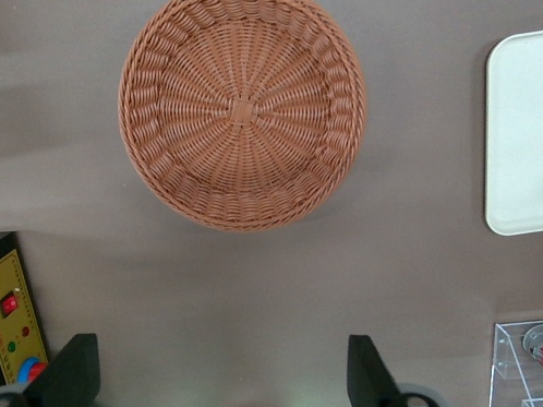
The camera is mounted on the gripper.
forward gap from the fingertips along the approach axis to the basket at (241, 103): 40.0 centimetres
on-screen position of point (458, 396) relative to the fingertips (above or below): below
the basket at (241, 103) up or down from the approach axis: up
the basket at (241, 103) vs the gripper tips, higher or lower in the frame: higher
